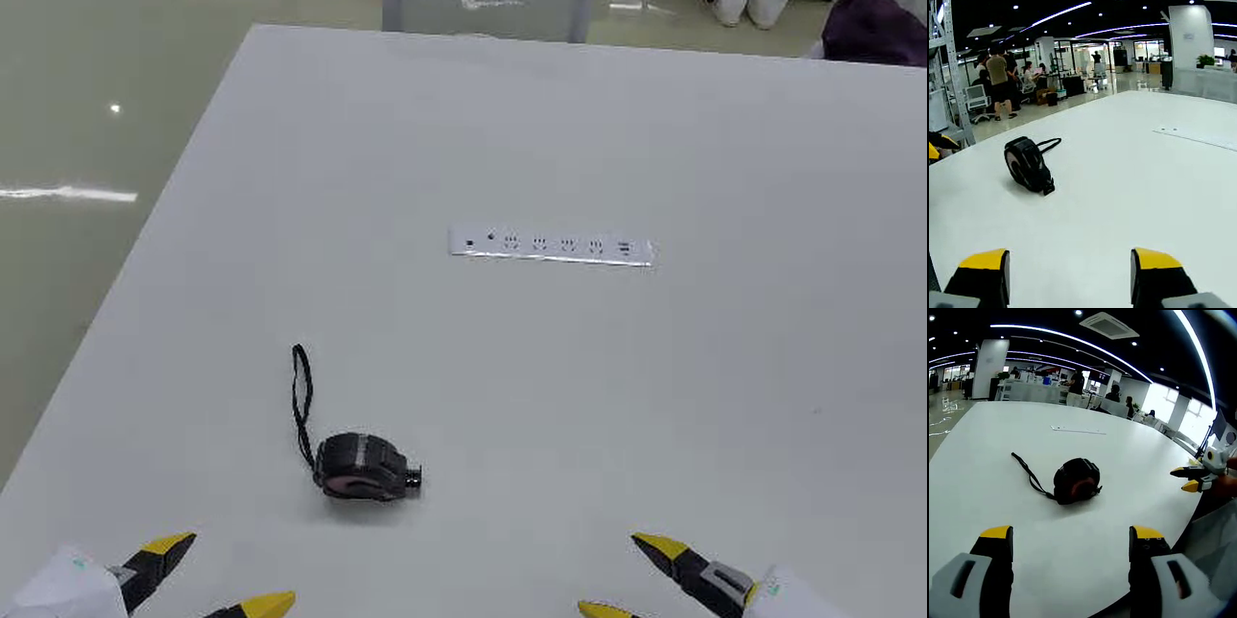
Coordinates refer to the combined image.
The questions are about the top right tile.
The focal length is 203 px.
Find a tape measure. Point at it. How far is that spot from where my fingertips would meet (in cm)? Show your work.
Where the fingertips would meet: pixel (1077, 248), depth ≈ 12.5 cm
Tape measure: pixel (1027, 163), depth ≈ 32.6 cm
Ahead = object depth - fingertip depth = 32.6 - 12.5 = 20.1 cm
Right of the fingertips ≈ -7.6 cm
Down from the fingertips ≈ -4.8 cm
Straight-line distance = √(ahead² + right² + down²) = √(20.1² + (-7.6)² + (-4.8)²) = 22.0 cm
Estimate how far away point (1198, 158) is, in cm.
36.4
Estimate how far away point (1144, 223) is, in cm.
24.4
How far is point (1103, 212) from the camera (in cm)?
27.7
